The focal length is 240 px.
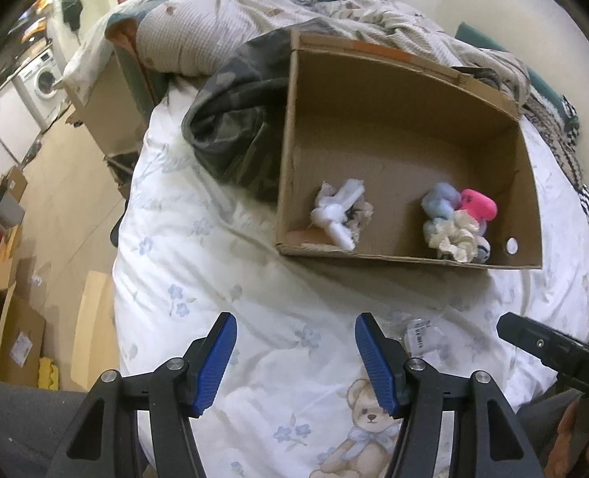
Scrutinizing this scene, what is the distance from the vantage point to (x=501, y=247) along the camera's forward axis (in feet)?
0.746

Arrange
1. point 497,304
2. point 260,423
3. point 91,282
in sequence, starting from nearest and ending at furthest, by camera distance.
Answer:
point 260,423, point 497,304, point 91,282

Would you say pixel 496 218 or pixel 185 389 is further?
pixel 496 218

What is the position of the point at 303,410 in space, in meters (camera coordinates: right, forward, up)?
(0.007, 0.171, -0.147)

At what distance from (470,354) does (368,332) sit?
217mm

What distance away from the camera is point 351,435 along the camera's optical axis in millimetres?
158

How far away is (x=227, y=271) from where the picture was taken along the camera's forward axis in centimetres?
22.4

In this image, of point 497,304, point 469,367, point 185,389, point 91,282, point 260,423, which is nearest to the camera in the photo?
point 185,389

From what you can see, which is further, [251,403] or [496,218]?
[496,218]

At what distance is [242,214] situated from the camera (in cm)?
25.9

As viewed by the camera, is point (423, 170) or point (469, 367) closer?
point (469, 367)

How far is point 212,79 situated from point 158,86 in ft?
0.838

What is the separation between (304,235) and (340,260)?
4.3 centimetres

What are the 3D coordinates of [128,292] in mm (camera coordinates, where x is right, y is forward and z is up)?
(-176, 208, -54)

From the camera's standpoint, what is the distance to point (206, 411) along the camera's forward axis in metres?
0.163

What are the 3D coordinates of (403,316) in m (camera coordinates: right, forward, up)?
(0.107, 0.212, -0.075)

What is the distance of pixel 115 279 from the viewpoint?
218 millimetres

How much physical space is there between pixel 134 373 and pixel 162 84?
52.1cm

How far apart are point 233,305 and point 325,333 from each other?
0.289 ft

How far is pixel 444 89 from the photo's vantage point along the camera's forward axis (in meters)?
0.181

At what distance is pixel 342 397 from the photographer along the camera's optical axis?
17.7cm

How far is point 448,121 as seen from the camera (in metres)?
0.233

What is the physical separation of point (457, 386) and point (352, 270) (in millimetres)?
172
